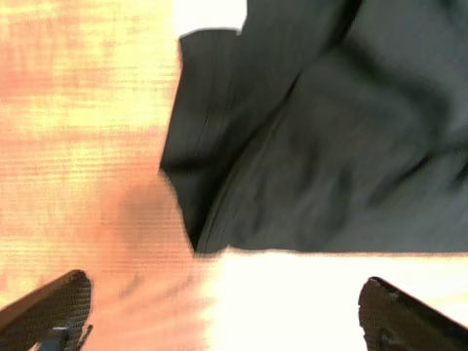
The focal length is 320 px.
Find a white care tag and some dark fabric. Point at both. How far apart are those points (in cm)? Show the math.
White care tag: pixel (201, 15), depth: about 15.4 cm
Dark fabric: pixel (353, 141), depth: about 16.4 cm
Gap in the image plane: about 9.9 cm
Depth gap = 16.4 - 15.4 = 1.0 cm
Straight-line distance = sqrt(gap in the image plane^2 + depth gap^2) = sqrt(9.9^2 + 1.0^2) = 10.0 cm
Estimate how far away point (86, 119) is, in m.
0.17
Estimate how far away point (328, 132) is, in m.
0.16
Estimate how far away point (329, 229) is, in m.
0.18
